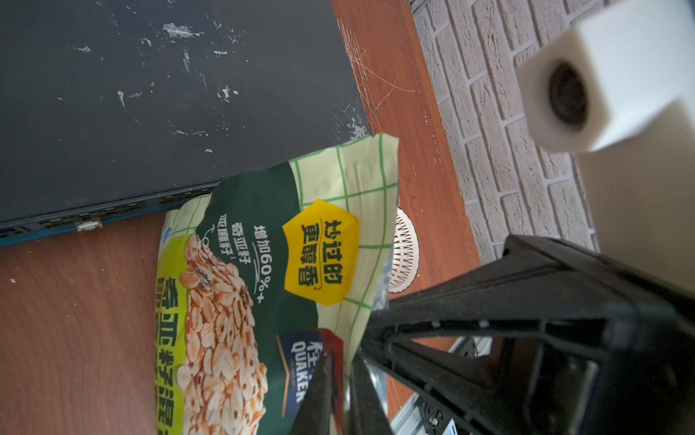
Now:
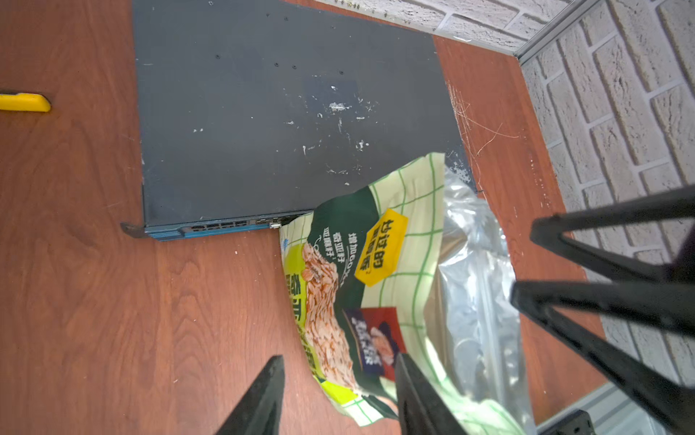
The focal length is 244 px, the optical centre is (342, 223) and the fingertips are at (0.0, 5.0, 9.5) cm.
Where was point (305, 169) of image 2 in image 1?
[130, 129]
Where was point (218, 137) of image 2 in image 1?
out of view
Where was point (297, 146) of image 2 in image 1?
[106, 92]
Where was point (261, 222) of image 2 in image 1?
[57, 223]
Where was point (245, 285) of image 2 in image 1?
[45, 330]
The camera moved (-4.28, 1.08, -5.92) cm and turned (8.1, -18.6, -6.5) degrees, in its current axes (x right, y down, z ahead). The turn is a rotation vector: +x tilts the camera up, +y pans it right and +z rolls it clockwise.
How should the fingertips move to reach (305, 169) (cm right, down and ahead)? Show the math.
In image 1: (130, 129)
Lens distortion: small
With the camera's turn undone = (130, 129) rotated by (-8.1, 18.6, 6.5) degrees = (254, 165)
Parallax in x = 254 - 305 = -51 px
Pixels from centre = 254 - 342 = -88 px
Depth = (focal length * move right - pixels from centre * move ahead) / parallax = (244 * (-4.28) - (-88) * (-5.92)) / (-51) = (-1044.32 - 520.96) / (-51) = -1565.28 / (-51) = 30.7 cm
Right of the camera: about -4.6 cm
Down from the camera: about -6.4 cm
From the fingertips = (right, down, depth) - fingertips = (-4.6, -6.4, 30.7) - (0.0, 5.0, 9.5) = (-4.6, -11.4, 21.2) cm
Is that point where the fingertips would close? no
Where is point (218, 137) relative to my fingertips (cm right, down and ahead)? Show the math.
In image 1: out of view, so can't triangulate
Depth: about 26.8 cm
Right of the camera: about -13.6 cm
Down from the camera: about -8.9 cm
From the fingertips = (right, down, depth) - fingertips = (-13.6, -8.9, 26.8) - (0.0, 5.0, 9.5) = (-13.6, -13.9, 17.3) cm
Is that point where the fingertips would close? no
